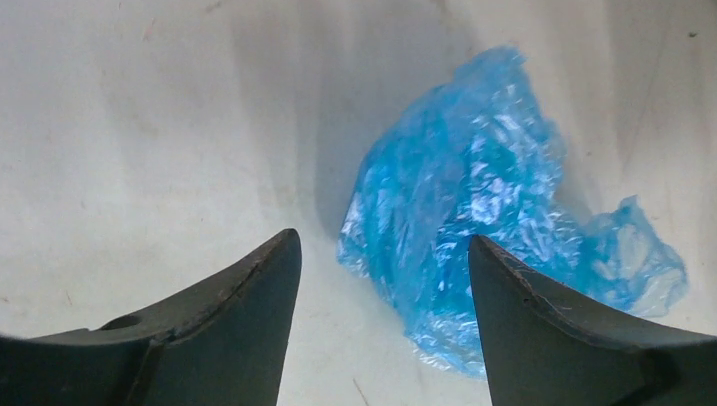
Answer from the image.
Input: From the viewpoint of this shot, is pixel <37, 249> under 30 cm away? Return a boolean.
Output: true
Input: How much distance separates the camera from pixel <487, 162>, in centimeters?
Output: 19.4
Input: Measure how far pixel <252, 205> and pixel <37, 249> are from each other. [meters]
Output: 0.081
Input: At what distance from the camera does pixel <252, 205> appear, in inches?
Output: 7.9
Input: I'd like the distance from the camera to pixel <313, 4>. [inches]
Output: 8.5
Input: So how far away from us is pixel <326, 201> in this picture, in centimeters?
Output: 21.2
